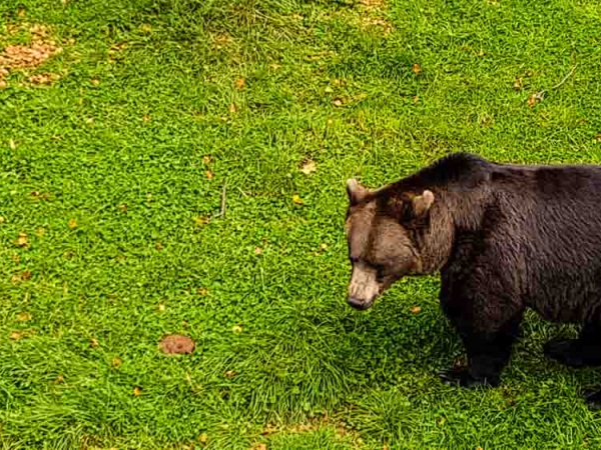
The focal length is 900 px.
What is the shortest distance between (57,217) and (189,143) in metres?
1.32

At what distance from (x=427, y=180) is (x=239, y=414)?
1.92 m

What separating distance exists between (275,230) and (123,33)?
2.73 metres

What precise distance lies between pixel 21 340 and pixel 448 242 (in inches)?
115

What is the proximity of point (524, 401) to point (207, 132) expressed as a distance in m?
3.58

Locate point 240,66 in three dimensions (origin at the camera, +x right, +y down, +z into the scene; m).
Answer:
(-0.55, -1.48, 8.40)

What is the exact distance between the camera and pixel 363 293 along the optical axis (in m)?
5.35

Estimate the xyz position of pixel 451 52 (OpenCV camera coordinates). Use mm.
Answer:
(1478, -1694, 8777)

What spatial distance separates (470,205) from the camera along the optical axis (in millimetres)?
5433

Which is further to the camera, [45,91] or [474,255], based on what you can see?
[45,91]

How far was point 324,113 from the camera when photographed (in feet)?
26.6

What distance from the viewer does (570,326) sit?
6.41 meters

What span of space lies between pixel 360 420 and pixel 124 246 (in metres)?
2.29

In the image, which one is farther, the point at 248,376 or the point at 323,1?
the point at 323,1

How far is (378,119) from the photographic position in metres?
8.08

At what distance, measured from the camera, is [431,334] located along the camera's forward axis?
6.35m

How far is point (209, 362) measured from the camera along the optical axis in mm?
6075

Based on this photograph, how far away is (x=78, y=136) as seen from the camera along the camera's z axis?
302 inches

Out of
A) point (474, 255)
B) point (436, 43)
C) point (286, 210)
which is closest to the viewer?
point (474, 255)

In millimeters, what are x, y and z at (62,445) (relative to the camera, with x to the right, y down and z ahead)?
(-1443, 1341, 5529)

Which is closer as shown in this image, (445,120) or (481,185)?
(481,185)

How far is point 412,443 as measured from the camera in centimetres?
567

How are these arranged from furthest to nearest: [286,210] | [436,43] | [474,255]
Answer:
[436,43], [286,210], [474,255]
